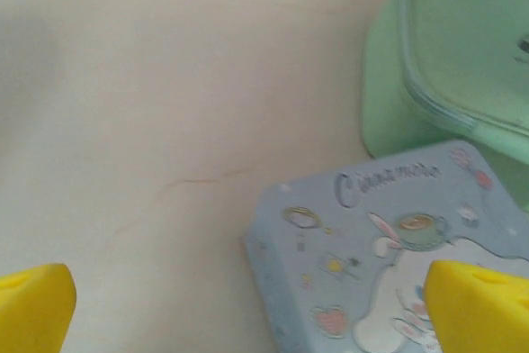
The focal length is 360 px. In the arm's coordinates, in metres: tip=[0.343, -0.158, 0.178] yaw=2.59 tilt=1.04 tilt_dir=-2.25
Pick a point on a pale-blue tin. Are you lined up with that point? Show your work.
Pale-blue tin: pixel (377, 267)
Where the gripper would land if lowered vertically: (197, 339)
Offset right in the picture ≈ 0.091 m
Offset up in the picture ≈ 0.030 m
Picture right, in the arm's axes = (cos(yaw), sin(yaw)) = (cos(2.59), sin(2.59)) = (-0.852, 0.524)
Picture up, in the arm's axes = (-sin(yaw), cos(yaw)) = (-0.524, -0.852)
Move = offset right × picture right + offset up × picture up = 0.091 × (-0.852, 0.524) + 0.030 × (-0.524, -0.852) = (-0.093, 0.022) m
New position = tip + move = (0.343, -0.158) + (-0.093, 0.022) = (0.250, -0.136) m
Distance to move = √((-0.093)² + 0.022²) = 0.096 m
Lined up (within 0.02 m)? 0.096 ≥ 0.02, so no
